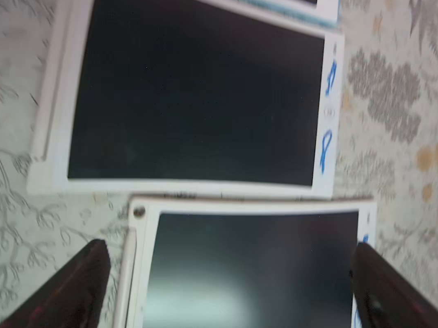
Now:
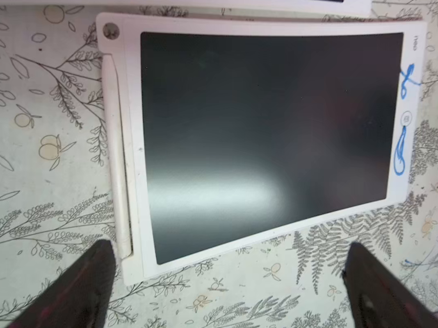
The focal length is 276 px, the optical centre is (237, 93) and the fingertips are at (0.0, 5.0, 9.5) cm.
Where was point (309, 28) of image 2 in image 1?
[285, 206]
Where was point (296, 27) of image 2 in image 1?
[276, 206]
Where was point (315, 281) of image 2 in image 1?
out of view
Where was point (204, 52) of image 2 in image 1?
[204, 227]
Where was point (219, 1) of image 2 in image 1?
[219, 188]
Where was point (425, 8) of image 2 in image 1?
[375, 189]
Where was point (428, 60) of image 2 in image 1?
[380, 230]
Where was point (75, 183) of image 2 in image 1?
out of view
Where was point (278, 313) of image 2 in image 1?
out of view
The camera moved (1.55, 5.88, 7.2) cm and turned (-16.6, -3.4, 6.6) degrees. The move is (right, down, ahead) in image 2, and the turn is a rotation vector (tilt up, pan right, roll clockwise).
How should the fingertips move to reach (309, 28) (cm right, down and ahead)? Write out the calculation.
Same point in image 1: (285, 206)
Lens distortion: small, but non-square pixels can throw off triangulation
Depth by eye ≈ 19.5 cm
Right of the camera ≈ 5.1 cm
Down from the camera ≈ -4.3 cm
From the fingertips = (right, down, depth) − fingertips = (5.1, -4.3, 19.5) − (0.0, 5.0, 9.5) = (5.1, -9.3, 10.0) cm
Between the fingers? no
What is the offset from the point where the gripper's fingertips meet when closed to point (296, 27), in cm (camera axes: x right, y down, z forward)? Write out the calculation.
Same point in image 1: (276, 206)
Lens distortion: small, but non-square pixels can throw off triangulation
Depth by eye ≈ 19.2 cm
Right of the camera ≈ 4.1 cm
Down from the camera ≈ -4.3 cm
From the fingertips = (right, down, depth) − fingertips = (4.1, -4.3, 19.2) − (0.0, 5.0, 9.5) = (4.1, -9.3, 9.7) cm
Between the fingers? no
